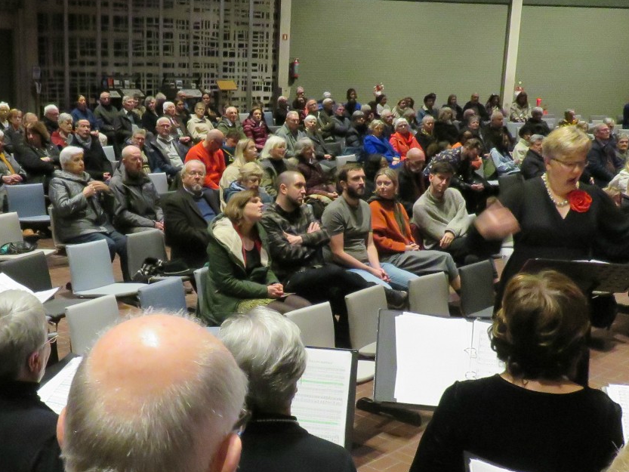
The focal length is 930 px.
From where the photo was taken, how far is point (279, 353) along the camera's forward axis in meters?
2.40

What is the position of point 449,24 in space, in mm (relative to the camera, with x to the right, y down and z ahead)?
(2966, -4674, 22072)

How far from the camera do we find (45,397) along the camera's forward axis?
318 centimetres

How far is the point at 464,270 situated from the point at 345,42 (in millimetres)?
15291

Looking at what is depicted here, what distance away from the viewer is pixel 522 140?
14.1m

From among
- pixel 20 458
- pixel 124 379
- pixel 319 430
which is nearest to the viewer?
pixel 124 379

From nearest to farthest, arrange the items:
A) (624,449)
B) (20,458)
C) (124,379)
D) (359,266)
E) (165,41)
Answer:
(124,379), (624,449), (20,458), (359,266), (165,41)

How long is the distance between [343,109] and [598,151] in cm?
632

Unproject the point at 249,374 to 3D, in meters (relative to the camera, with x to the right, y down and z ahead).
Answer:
(-0.17, 0.36, 2.36)

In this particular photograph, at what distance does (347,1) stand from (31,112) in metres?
8.34

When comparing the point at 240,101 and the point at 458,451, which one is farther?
the point at 240,101

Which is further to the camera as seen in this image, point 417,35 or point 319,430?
point 417,35

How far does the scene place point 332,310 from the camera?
6185mm

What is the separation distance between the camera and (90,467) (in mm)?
1141

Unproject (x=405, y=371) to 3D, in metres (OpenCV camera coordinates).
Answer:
(0.43, 0.65, 4.40)

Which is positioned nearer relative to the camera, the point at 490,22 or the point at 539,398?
the point at 539,398

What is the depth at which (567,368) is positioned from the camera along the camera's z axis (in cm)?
252

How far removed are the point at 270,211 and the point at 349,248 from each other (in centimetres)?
134

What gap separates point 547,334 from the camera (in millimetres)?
2466

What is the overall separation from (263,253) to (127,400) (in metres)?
4.92

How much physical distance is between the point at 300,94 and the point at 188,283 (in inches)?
442

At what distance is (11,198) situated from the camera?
8749 mm

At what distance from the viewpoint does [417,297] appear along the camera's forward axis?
6.09 m
